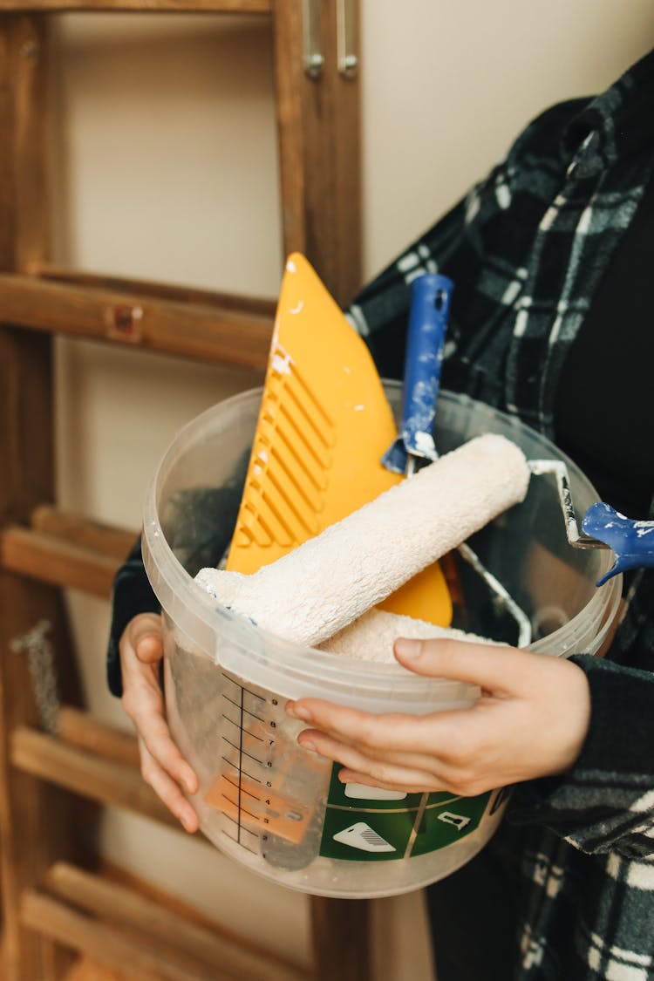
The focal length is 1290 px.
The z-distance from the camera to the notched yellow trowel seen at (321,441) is 79.3 cm.
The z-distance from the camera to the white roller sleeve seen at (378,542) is 71.4 cm.
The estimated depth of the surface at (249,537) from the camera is 75.9 cm.
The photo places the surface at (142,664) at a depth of 79.0 cm.
